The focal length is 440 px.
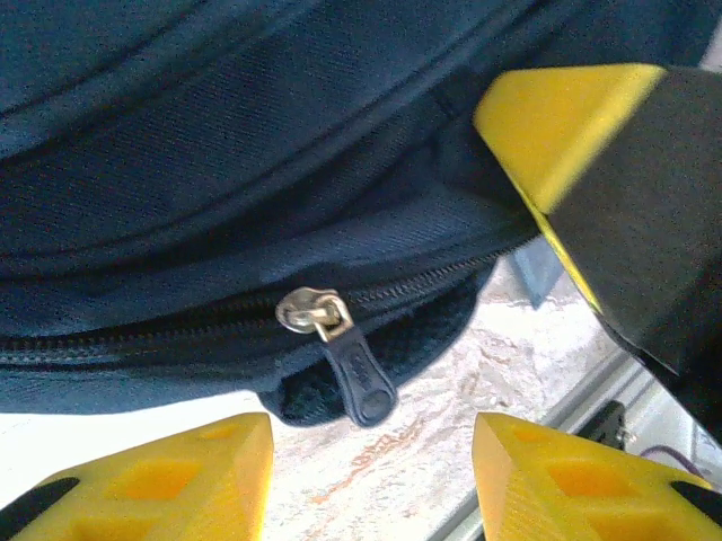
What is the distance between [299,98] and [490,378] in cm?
26.5

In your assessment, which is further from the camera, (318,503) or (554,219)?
(318,503)

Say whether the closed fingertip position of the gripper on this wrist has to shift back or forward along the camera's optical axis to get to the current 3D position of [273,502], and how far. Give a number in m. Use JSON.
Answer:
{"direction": "forward", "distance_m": 0.121}

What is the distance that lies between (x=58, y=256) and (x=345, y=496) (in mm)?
208

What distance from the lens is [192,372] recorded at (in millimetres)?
104

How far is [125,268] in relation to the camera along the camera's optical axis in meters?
0.09

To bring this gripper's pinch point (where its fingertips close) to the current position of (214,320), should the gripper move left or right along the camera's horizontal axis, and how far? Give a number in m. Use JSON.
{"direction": "left", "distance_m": 0.035}

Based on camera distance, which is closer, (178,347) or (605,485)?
(605,485)

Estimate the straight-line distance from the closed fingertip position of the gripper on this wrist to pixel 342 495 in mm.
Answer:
172

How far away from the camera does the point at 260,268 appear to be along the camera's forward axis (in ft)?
0.32

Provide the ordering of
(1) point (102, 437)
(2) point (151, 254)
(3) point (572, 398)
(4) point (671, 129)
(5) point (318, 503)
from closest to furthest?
(4) point (671, 129)
(2) point (151, 254)
(1) point (102, 437)
(5) point (318, 503)
(3) point (572, 398)

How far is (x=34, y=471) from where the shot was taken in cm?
15.1

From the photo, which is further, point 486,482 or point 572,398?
point 572,398

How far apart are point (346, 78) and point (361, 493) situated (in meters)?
0.23

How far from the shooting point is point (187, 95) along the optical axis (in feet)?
0.27

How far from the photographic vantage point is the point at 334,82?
0.09 metres

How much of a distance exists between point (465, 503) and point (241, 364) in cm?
26.9

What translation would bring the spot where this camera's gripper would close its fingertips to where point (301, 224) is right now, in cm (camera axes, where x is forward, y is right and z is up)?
(0.7, -1.5, 4.5)

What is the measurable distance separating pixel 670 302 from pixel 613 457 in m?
0.03

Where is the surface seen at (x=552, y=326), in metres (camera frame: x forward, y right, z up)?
(0.344, 0.151, -0.043)

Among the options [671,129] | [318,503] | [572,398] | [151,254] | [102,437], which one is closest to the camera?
[671,129]

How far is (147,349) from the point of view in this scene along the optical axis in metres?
0.10

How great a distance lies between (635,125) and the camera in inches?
2.74

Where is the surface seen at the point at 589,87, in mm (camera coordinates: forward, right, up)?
(73, 39, 31)

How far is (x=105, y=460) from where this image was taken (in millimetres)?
70

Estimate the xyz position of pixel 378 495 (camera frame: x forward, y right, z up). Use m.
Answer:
(0.257, 0.012, -0.131)
